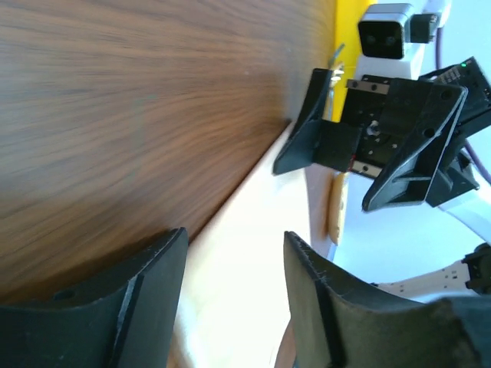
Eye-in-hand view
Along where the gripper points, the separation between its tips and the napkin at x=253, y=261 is 1.6 in.
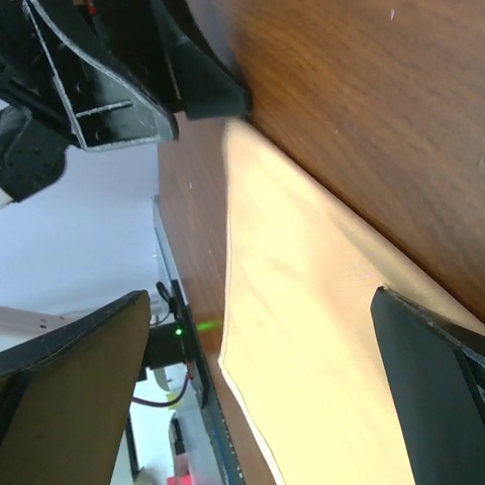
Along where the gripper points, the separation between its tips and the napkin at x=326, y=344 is 0.4 in.
